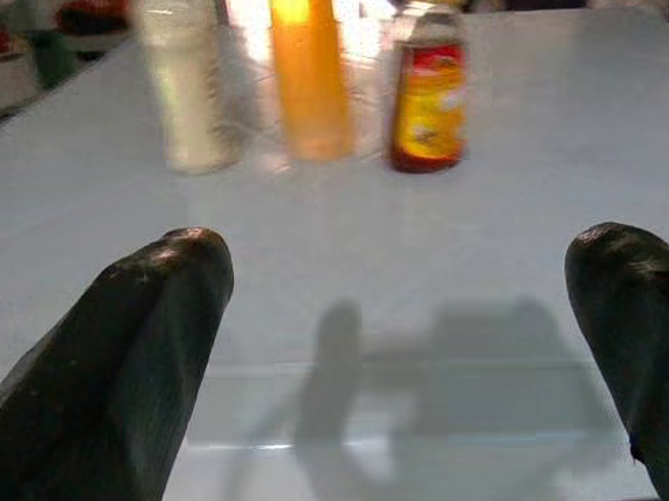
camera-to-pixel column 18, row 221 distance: 0.35 meters.
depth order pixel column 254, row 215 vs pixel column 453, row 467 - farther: Pixel column 254, row 215.
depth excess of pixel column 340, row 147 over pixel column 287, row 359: 0.16 meters.
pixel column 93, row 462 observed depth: 0.06 meters.
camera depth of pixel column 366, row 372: 0.22 meters.
